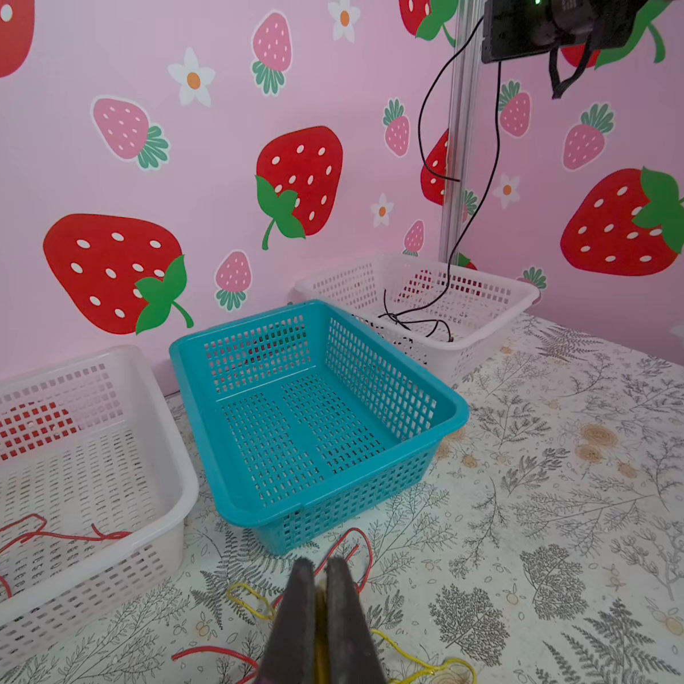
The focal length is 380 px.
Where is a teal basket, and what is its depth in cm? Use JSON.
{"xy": [321, 419], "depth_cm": 55.3}
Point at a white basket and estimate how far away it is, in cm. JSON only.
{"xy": [62, 445], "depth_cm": 54.0}
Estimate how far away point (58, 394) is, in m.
0.534
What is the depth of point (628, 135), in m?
0.603
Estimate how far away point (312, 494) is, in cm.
31.8
